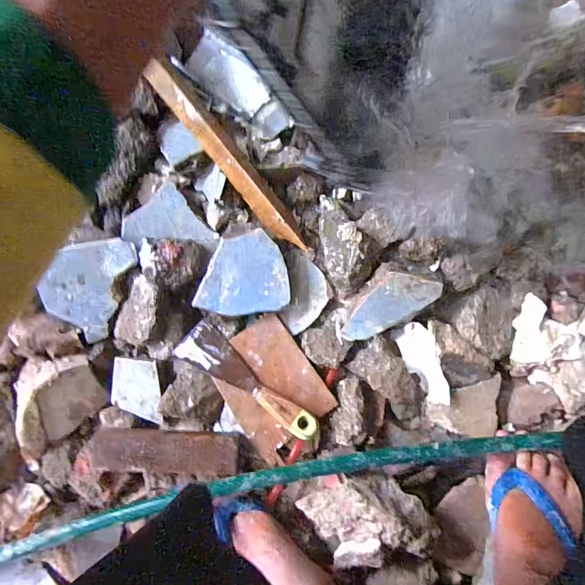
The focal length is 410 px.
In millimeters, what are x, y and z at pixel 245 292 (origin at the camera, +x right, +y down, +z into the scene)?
(-61, -1, 528)

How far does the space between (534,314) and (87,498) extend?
0.617 m

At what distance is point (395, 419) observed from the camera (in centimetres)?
54.1

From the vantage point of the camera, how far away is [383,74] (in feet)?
1.558

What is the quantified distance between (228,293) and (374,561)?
0.353m

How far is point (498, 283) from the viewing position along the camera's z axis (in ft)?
1.790

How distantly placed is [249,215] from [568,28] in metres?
0.496

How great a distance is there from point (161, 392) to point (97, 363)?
0.093 metres

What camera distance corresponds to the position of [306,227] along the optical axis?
1.885 feet

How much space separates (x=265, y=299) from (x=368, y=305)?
132 mm

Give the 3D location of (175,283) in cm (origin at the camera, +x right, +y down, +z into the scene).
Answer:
(-15.5, -1.2, 53.7)

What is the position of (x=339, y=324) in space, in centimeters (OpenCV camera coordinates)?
(6.1, 4.2, 54.6)

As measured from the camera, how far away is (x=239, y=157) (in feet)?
1.759

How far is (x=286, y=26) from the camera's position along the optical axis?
30.8 centimetres

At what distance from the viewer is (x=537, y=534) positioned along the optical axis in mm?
433

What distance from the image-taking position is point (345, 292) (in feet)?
1.824

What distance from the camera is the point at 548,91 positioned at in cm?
56.3

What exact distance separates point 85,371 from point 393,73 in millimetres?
529
